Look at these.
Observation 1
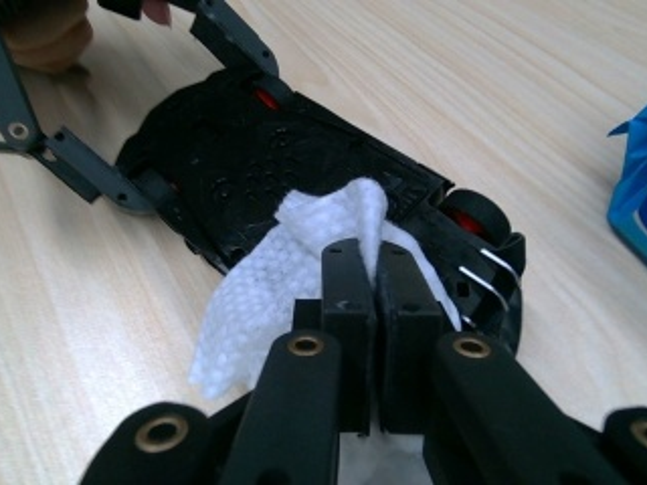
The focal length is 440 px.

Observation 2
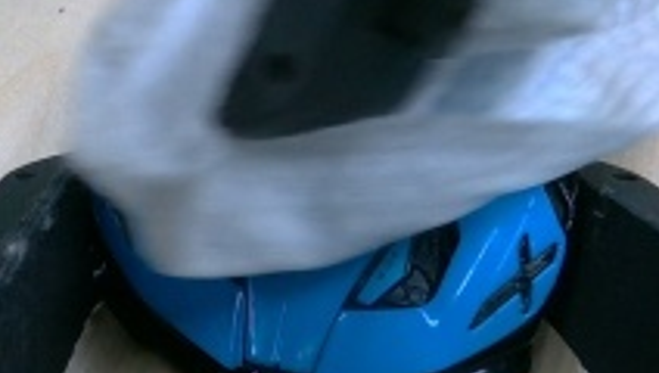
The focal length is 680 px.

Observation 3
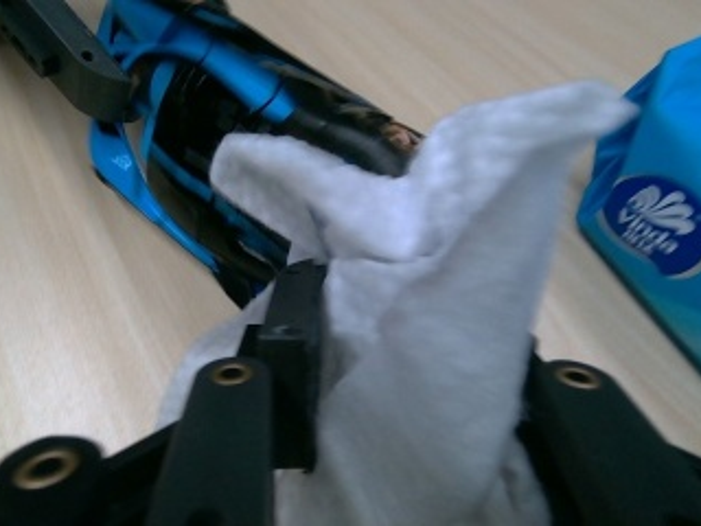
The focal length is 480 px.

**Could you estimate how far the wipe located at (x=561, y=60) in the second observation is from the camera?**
That's 7.5 centimeters.

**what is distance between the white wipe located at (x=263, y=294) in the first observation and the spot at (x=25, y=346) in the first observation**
Somewhere around 10.0 centimeters.

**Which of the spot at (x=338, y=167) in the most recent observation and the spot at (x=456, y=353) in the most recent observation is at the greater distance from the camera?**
The spot at (x=338, y=167) in the most recent observation is the more distant one.

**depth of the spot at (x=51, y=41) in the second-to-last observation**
Its depth is about 12.6 centimeters.

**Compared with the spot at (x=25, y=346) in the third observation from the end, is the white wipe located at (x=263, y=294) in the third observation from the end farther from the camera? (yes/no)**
no

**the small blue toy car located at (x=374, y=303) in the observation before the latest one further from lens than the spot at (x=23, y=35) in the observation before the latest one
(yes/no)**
no

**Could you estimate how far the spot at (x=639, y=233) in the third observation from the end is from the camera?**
Roughly 15.5 centimeters.

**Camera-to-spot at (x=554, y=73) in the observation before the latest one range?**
7.5 centimeters, roughly.

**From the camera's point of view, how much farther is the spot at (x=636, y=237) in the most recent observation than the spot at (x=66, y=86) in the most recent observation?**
My estimate is 2.0 centimeters.

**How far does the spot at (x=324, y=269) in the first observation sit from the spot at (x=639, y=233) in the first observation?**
roughly 13.0 centimeters

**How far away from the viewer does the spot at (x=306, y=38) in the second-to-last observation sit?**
Depth: 6.1 centimeters.

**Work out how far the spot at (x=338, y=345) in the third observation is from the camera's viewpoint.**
Its depth is about 8.8 centimeters.

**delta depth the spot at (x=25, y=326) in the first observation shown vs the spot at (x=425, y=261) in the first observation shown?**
Roughly 4.9 centimeters.

